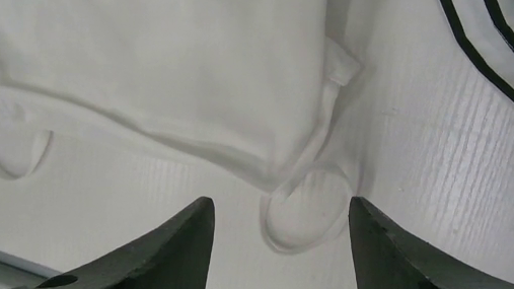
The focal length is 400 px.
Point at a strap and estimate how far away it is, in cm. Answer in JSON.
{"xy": [285, 191], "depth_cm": 24.8}
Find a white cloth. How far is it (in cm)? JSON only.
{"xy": [156, 28], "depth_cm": 24.0}
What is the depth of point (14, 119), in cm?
28.2
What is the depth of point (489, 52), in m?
0.202
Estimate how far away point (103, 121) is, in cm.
26.7
